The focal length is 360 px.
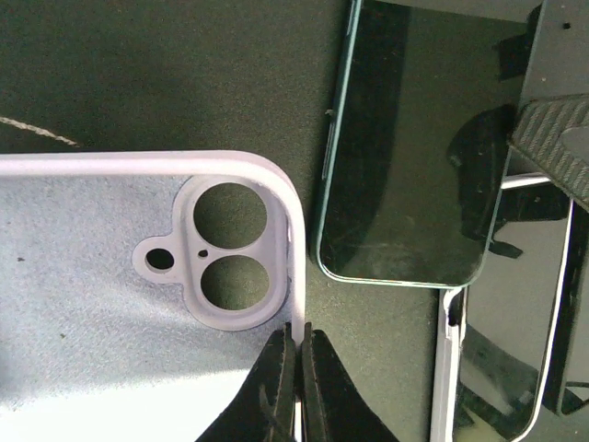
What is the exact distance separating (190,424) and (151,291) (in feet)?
0.15

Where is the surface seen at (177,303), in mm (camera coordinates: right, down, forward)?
(-33, 22, 101)

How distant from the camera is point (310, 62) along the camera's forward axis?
0.11m

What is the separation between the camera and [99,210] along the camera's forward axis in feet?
0.28

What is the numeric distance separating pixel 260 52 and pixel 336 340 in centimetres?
10.6

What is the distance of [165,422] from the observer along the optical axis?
0.11 metres

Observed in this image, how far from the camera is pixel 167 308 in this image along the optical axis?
3.96 inches

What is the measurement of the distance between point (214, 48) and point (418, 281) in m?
0.11

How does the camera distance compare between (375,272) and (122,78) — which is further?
(375,272)

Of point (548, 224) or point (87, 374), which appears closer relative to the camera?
point (87, 374)

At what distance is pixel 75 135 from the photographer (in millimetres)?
89

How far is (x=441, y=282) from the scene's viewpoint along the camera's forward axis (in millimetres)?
142

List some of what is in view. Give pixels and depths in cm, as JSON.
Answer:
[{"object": "case", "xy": [92, 276], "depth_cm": 8.9}]

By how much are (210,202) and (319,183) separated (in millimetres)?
39

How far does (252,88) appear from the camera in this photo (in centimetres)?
10.7

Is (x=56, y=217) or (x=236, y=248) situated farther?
(x=236, y=248)

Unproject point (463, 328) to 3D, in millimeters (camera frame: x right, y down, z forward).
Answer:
(74, 46, 159)

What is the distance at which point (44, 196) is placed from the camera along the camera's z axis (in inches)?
3.16
